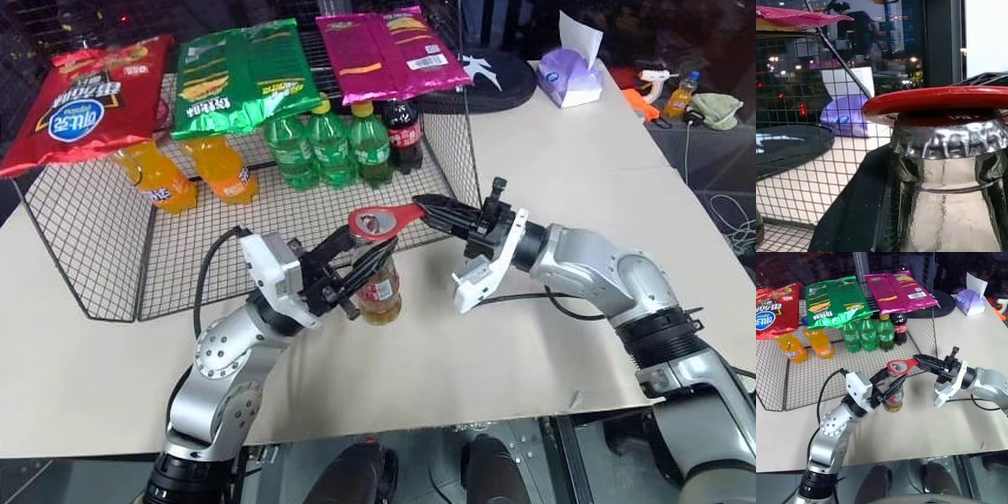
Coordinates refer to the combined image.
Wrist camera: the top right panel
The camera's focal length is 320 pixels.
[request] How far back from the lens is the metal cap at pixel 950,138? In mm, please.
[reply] About 63 mm
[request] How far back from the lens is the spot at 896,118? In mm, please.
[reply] About 74 mm
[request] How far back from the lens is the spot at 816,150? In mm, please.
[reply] About 583 mm
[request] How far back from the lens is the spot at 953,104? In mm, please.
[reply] About 67 mm
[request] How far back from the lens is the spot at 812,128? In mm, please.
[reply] About 686 mm
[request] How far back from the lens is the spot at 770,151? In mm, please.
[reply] About 540 mm
